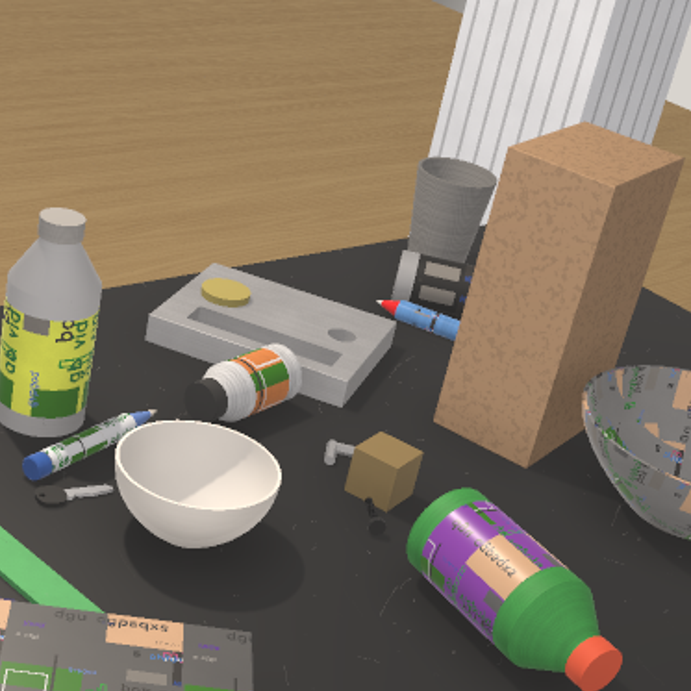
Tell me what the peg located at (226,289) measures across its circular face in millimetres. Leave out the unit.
40
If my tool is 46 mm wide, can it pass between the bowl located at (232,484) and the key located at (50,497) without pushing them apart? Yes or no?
no
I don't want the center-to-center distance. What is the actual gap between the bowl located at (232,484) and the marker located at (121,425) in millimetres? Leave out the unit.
49
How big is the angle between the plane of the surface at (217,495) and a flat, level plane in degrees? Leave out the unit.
44
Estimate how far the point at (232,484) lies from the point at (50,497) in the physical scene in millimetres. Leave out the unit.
117
